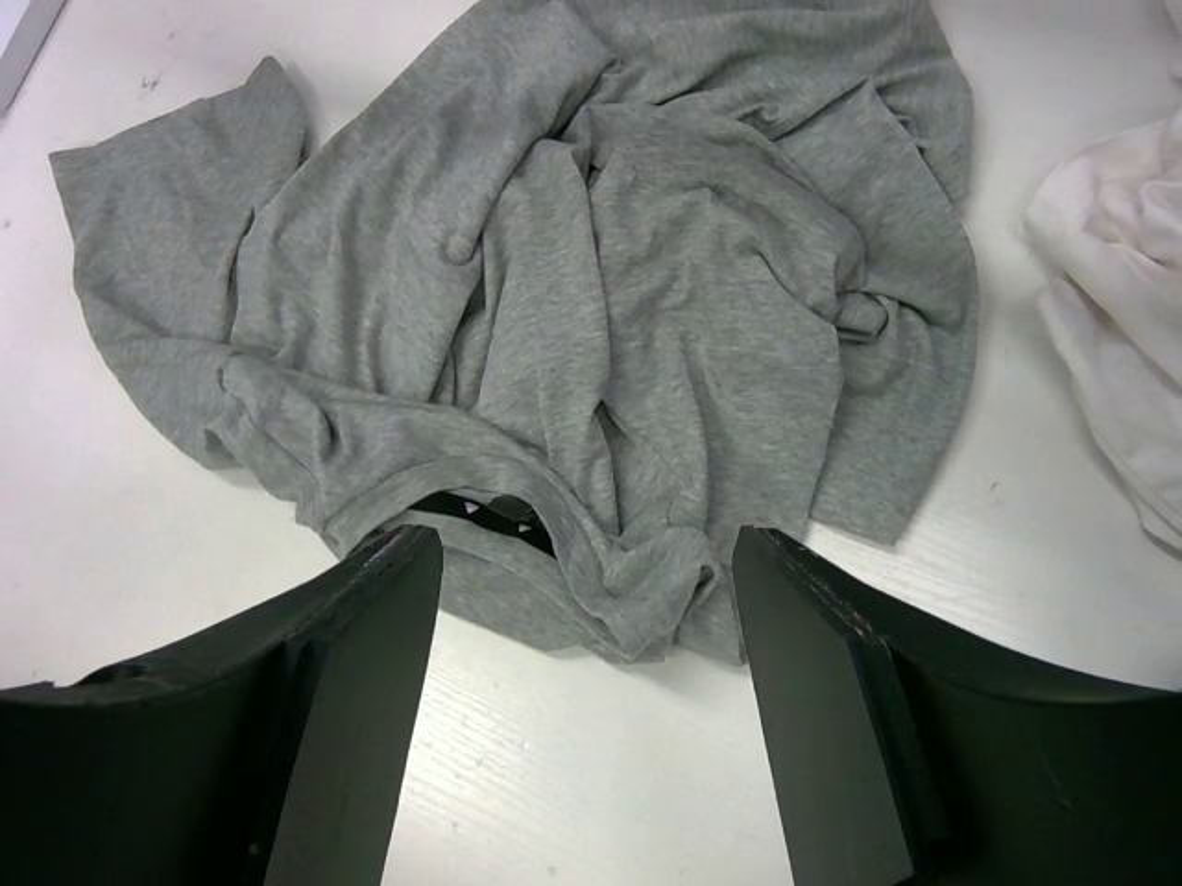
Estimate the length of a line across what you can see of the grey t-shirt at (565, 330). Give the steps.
Actual size ≈ 49.9 cm
Opposite edges: (91, 330), (974, 330)
Size in the image = 974 − 91 = 883 px
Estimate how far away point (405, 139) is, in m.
0.41
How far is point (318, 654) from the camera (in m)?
0.09
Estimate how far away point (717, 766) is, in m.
0.35
